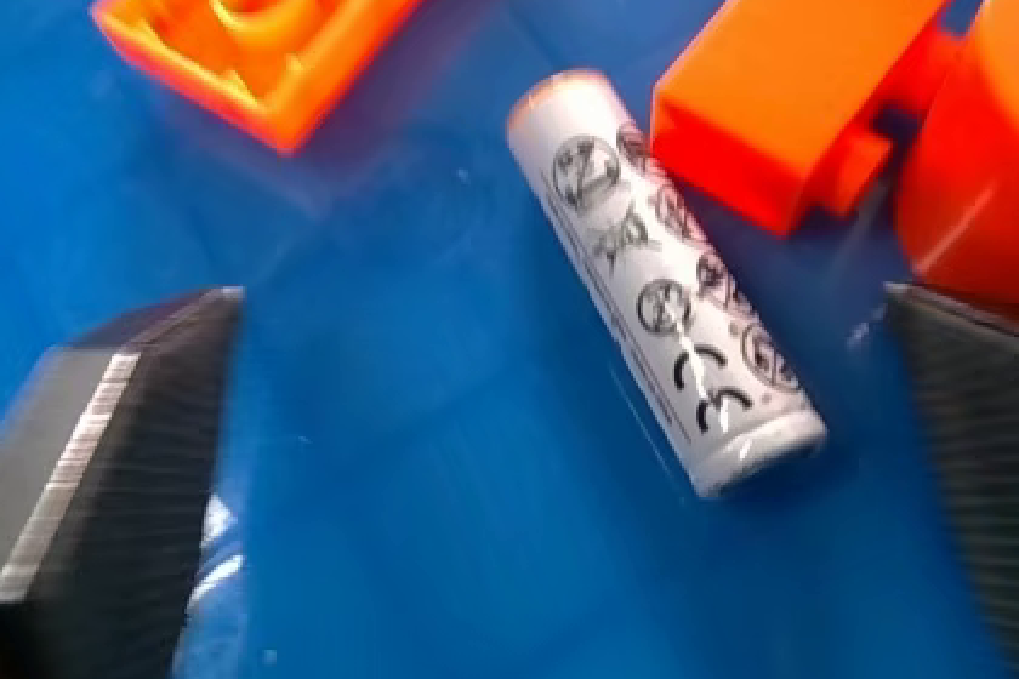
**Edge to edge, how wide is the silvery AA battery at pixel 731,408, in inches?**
Something like 0.5 inches.

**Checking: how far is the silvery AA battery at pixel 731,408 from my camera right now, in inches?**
3.6 inches or so.

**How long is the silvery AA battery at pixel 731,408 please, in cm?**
Looks like 4.6 centimetres.

